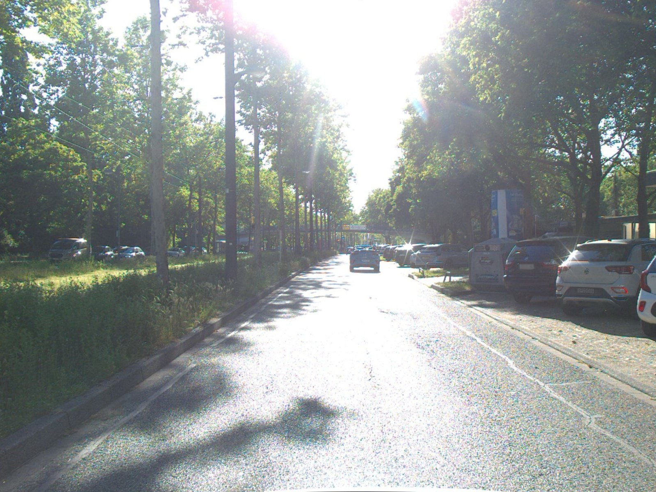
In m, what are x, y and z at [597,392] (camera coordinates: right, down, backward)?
(2.92, 1.52, -7.06)

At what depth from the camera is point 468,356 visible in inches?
364

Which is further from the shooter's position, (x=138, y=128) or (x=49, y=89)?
(x=138, y=128)

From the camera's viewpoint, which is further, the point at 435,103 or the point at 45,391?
the point at 435,103

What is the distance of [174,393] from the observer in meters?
6.97

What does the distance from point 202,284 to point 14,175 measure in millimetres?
42668

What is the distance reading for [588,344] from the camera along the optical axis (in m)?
10.2

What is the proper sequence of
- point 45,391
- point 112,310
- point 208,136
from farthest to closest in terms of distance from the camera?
1. point 208,136
2. point 112,310
3. point 45,391

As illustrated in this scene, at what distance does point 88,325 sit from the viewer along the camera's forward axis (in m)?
7.35

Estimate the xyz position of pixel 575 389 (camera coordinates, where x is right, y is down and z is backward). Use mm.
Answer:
(2727, 1507, -7206)

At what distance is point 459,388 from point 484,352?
2625 mm

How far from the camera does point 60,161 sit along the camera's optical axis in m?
57.5

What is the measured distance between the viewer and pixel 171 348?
8994 mm

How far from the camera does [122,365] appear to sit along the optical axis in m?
7.33

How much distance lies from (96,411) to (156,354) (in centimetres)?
236

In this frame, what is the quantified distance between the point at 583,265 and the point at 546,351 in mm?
3924

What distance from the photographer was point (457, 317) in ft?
47.6

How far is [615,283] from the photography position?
500 inches

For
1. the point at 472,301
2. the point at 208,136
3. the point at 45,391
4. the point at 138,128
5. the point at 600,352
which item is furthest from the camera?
the point at 208,136

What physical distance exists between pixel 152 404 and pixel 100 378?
2.19ft

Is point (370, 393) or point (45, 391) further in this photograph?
point (370, 393)

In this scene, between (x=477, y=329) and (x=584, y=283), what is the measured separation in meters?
2.58

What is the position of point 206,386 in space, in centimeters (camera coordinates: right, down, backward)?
(-132, 146, -732)
